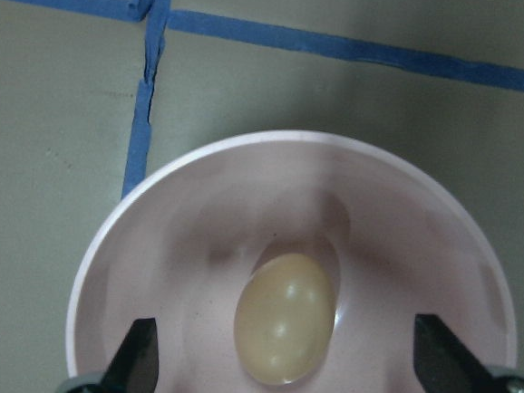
Operator: To find the pink bowl at pixel (173, 256) in a copy of this photo rotated 180 degrees, should you look on the left or right?
Robot: right
Operator: To push the pink bowl at pixel (173, 256) off the nearer of the photo's left and right edges, which side of it do I poke, right or left?
Robot: right
